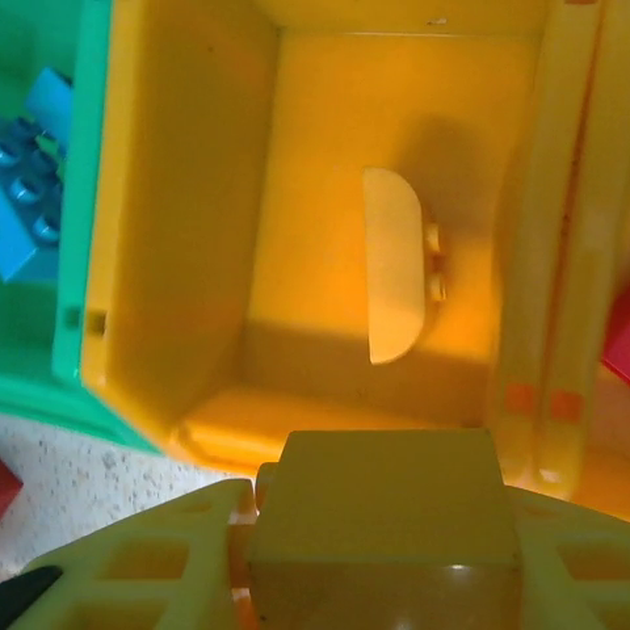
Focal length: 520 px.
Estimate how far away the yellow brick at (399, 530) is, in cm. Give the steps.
Actual span ≈ 3.3 cm
Opposite edges: (255, 530), (516, 530)
Apparent span = 516 − 255 = 261 px
Distance from the camera = focal length × actual span ÷ apparent span = 520 × 3.3 ÷ 261 = 6.6 cm
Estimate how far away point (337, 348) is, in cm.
20.3
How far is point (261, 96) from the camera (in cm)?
19.4
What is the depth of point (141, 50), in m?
0.135
